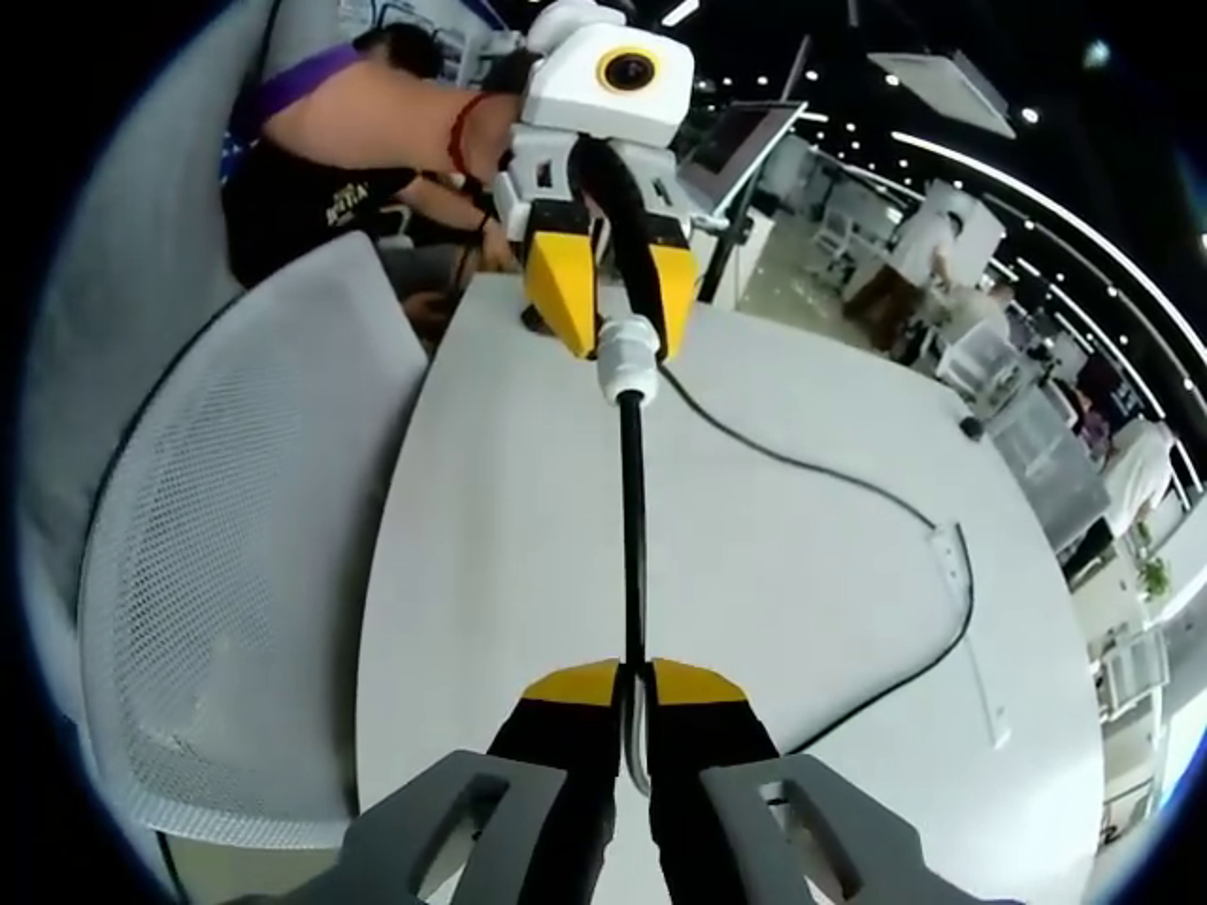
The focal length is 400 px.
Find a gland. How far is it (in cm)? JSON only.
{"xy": [627, 361], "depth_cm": 11.6}
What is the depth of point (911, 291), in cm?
251.5
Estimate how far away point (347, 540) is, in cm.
24.8
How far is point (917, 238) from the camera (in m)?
2.22
